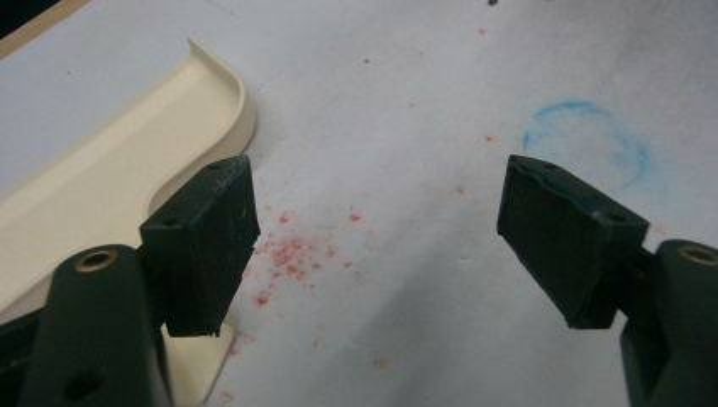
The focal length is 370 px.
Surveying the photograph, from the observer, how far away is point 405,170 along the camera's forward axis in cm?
16.4

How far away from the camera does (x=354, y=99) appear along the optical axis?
0.630ft

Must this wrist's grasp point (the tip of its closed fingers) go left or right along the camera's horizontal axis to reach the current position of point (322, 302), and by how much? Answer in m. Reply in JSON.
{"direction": "left", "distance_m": 0.019}

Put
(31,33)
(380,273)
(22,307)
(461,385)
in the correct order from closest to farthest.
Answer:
1. (461,385)
2. (380,273)
3. (22,307)
4. (31,33)

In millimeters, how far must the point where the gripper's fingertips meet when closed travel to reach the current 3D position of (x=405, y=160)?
63

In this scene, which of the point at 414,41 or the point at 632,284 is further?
the point at 414,41

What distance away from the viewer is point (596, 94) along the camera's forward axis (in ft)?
0.530

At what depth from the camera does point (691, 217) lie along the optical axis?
12.9 cm

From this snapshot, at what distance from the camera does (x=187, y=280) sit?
0.075m

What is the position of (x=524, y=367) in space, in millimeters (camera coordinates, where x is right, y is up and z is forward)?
(54, -53, 119)

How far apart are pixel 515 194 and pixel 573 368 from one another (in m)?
0.063

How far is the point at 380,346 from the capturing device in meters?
0.131

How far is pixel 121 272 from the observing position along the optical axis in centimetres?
6.9

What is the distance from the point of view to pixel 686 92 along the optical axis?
0.502 feet

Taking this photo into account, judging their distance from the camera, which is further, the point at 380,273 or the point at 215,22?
the point at 215,22

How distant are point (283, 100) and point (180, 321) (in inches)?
5.87

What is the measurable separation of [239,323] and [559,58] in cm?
18.8

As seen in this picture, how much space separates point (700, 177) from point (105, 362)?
185 mm

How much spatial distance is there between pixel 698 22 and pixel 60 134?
0.355 meters

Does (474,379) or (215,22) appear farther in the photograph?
(215,22)

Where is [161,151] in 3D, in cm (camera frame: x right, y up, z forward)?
(-11.0, 2.9, 20.4)

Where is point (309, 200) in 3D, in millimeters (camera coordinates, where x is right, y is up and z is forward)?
(-23, 1, 167)

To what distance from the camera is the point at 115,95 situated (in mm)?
241

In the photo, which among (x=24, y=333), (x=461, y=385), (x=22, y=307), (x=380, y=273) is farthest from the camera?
(x=22, y=307)

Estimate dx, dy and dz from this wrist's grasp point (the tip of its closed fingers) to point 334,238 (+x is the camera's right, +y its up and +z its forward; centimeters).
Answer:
(-1.5, -1.9, 4.8)

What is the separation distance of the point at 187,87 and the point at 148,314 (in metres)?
0.201

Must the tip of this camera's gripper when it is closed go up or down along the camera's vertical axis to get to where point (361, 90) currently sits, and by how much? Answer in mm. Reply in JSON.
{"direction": "up", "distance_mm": 55}
